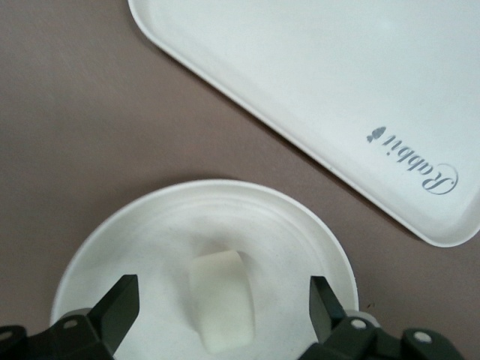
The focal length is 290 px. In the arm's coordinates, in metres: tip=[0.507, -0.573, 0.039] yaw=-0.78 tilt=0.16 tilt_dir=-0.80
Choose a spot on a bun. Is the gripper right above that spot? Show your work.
Bun: pixel (221, 310)
Going straight down, the gripper lands at: (222, 286)
Error right in the image ≈ -0.001 m
Error up in the image ≈ -0.013 m
Image right, in the arm's axes = (cos(yaw), sin(yaw)) = (cos(-0.78), sin(-0.78)) = (0.711, -0.703)
Image up, in the arm's axes = (-sin(yaw), cos(yaw)) = (0.703, 0.711)
Move = error right * image right + error up * image up = -0.001 * (0.711, -0.703) + (-0.013) * (0.703, 0.711) = (-0.010, -0.009) m
Target = tip + move = (0.507, -0.573) + (-0.010, -0.009) = (0.497, -0.582) m
Distance to move = sqrt((-0.010)^2 + (-0.009)^2) = 0.013 m
Lined up (within 0.02 m)? 0.013 < 0.02, so yes
